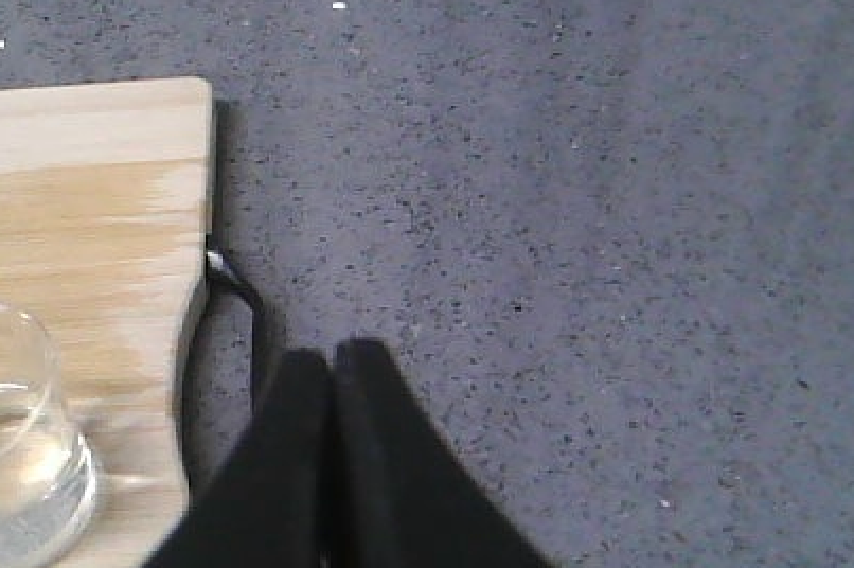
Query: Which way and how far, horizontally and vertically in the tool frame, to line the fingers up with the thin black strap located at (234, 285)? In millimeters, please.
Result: left by 34 mm, down by 98 mm
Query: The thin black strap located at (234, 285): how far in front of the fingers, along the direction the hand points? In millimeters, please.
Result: 212 mm
